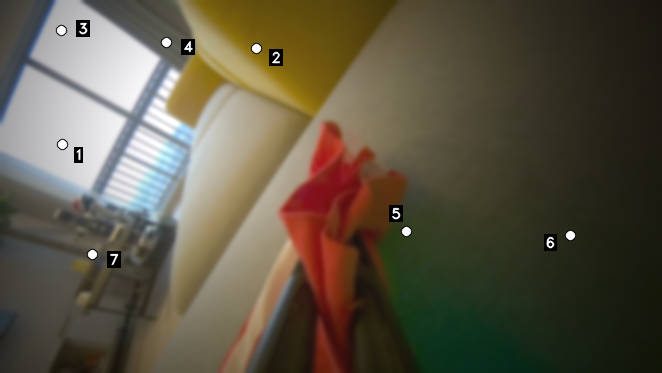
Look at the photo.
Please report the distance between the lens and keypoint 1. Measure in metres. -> 2.45
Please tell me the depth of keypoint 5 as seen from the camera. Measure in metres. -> 0.15
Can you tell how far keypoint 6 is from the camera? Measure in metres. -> 0.10
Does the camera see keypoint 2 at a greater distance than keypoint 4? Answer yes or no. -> No
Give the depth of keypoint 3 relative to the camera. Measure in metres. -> 2.08
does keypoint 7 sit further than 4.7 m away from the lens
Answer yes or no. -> No
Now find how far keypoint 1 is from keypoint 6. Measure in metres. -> 3.67
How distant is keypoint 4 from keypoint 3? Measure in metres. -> 0.87
